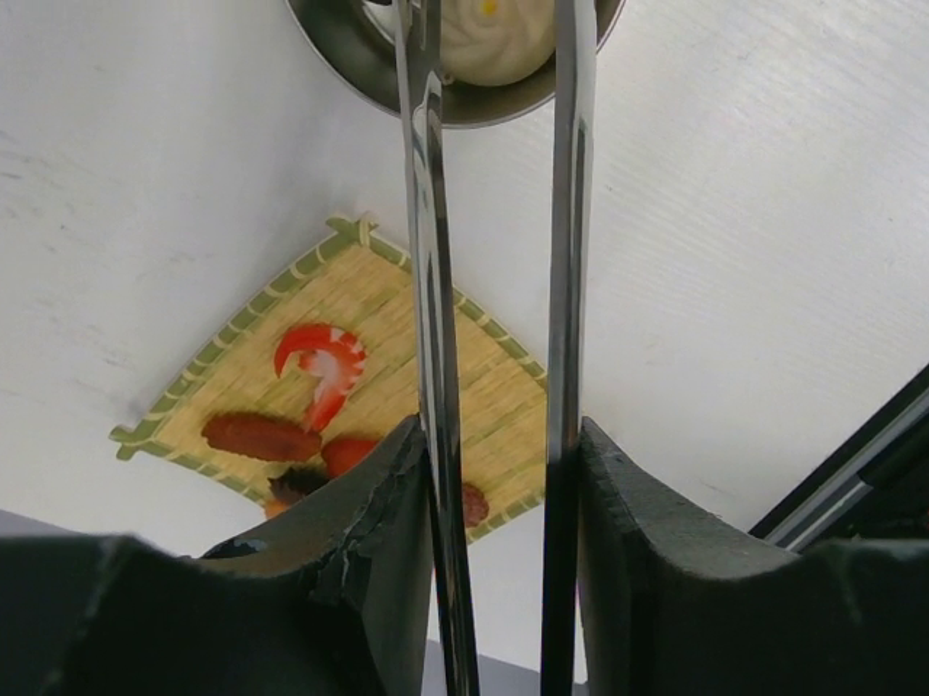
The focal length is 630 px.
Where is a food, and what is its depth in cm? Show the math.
Position in the image: (257, 435)
Endpoints: (205, 425), (318, 449)
Apparent span = sqrt((318 - 205)^2 + (449 - 425)^2) = 116 px
True span ≈ 6.6 cm
Depth = focal length * true span / apparent span = 630 * 6.6 / 116 = 35.8 cm
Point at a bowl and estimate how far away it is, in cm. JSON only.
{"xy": [343, 50], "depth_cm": 25.2}
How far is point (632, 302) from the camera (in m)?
0.332
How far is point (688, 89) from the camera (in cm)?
27.2
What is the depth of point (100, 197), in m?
0.305
